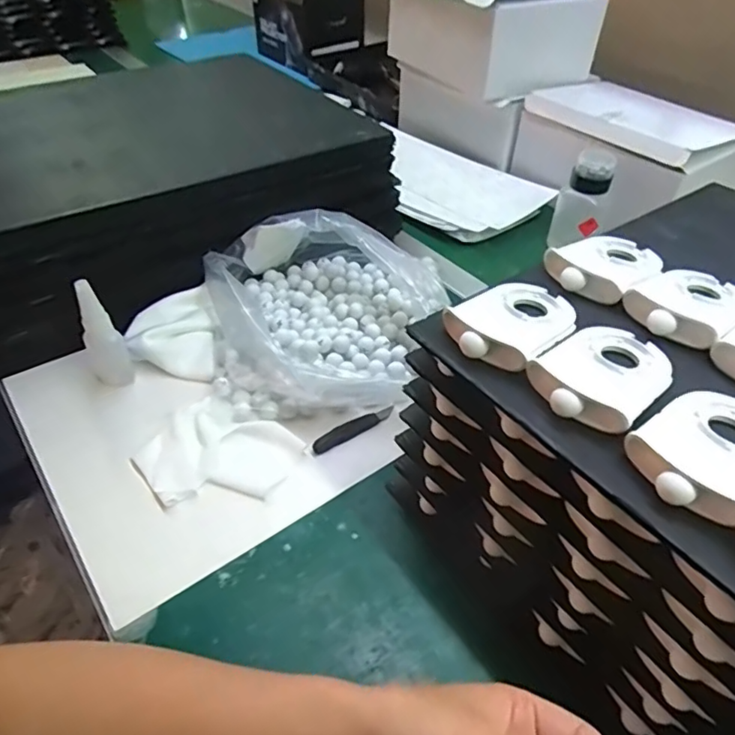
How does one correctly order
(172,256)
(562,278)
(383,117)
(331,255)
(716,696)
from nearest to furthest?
1. (716,696)
2. (562,278)
3. (172,256)
4. (331,255)
5. (383,117)

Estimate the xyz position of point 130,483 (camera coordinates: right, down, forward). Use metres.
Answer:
(-0.219, 0.107, 0.531)

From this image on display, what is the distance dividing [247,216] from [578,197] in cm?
37.9

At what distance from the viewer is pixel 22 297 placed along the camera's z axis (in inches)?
19.06

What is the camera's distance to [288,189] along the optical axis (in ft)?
1.929

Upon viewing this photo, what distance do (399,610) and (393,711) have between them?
121 millimetres

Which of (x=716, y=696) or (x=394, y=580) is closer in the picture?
(x=716, y=696)

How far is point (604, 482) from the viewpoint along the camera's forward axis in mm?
268

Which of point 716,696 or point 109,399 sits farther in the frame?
point 109,399

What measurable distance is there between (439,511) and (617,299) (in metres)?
0.193

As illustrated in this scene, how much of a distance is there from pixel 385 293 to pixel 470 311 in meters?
0.262

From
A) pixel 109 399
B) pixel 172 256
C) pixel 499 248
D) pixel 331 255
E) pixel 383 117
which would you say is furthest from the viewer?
pixel 383 117

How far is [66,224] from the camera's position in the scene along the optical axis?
0.479m

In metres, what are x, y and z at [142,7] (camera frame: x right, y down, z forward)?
(-0.575, -0.918, 1.464)

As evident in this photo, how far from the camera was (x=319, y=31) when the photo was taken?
3.477 ft

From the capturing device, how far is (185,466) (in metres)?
0.459

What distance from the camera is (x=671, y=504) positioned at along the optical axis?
0.253 meters

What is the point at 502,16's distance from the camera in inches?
25.79

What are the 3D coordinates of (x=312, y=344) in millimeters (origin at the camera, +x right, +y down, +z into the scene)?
(-50, -21, 517)

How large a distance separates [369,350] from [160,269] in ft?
0.728

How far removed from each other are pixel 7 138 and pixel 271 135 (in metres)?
0.354

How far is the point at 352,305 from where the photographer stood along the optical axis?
57.5cm

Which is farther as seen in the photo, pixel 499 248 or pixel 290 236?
pixel 499 248
